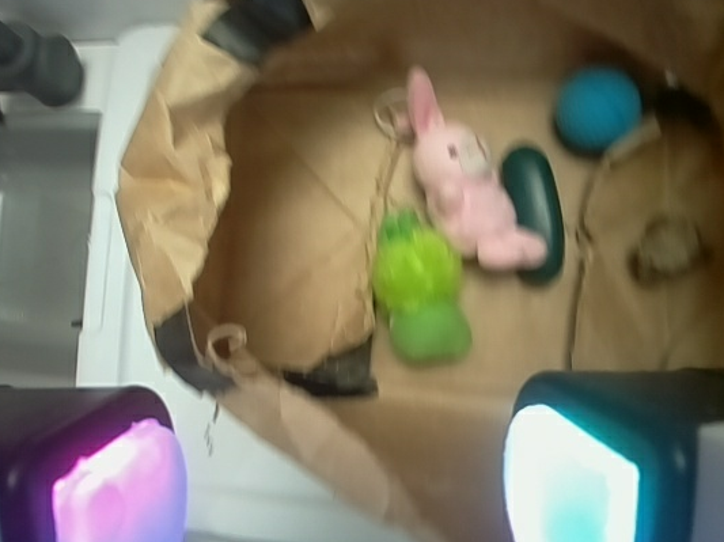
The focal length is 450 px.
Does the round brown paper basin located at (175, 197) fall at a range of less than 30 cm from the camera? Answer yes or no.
Yes.
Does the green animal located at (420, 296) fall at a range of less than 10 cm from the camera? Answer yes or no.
No.
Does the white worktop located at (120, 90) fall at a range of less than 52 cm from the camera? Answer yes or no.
Yes.
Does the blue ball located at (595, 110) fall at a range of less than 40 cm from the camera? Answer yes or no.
Yes.
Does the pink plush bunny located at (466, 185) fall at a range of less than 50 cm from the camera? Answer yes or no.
Yes.
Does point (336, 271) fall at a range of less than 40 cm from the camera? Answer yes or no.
Yes.
